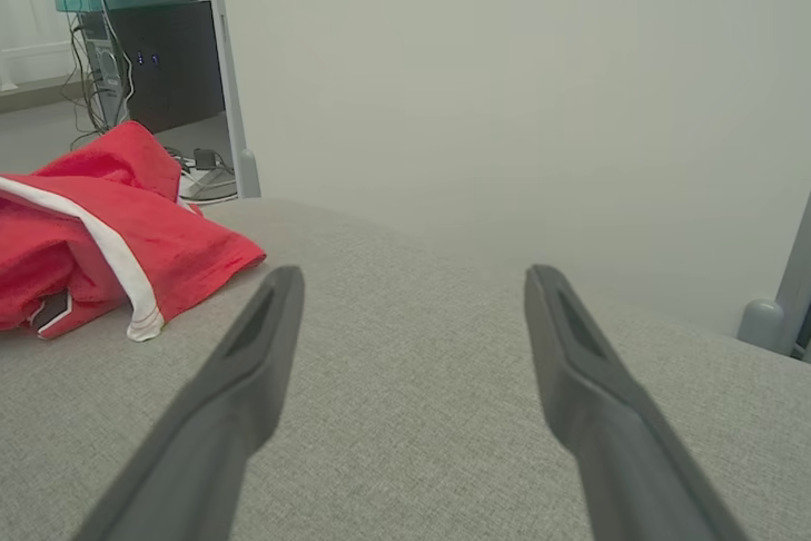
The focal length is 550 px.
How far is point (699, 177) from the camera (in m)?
0.63
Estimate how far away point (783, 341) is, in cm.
63.3
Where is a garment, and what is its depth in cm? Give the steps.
Position in the image: (37, 255)
Edges: (2, 175), (54, 337)
Size in pixels = √((54 − 2)² + (337 − 175)²) = 170 px
Actual size ≈ 11.2 cm
Distance = focal length × actual size ÷ size in pixels = 550 × 11.2 ÷ 170 = 36.2 cm
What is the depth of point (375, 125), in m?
0.92
